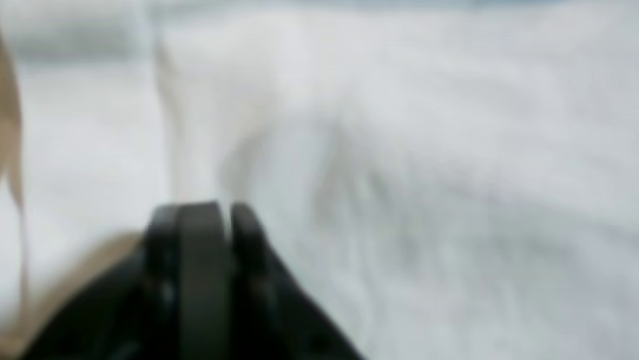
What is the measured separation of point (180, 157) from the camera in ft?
0.467

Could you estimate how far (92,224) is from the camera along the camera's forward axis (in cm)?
13.4

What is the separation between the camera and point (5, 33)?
0.145 m

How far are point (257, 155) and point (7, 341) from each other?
0.067 m

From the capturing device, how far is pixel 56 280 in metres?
0.128

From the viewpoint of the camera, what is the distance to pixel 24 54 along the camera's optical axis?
0.477 ft

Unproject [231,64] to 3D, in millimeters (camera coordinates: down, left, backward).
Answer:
(-26, 20, -148)

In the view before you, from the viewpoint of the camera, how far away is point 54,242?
131 mm

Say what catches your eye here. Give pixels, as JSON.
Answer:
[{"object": "wrinkled cloth", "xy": [552, 260]}]

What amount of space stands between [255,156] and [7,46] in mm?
64

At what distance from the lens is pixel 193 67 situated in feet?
0.484

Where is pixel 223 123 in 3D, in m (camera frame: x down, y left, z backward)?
(-0.012, 0.022, -0.145)

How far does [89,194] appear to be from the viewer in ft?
0.448
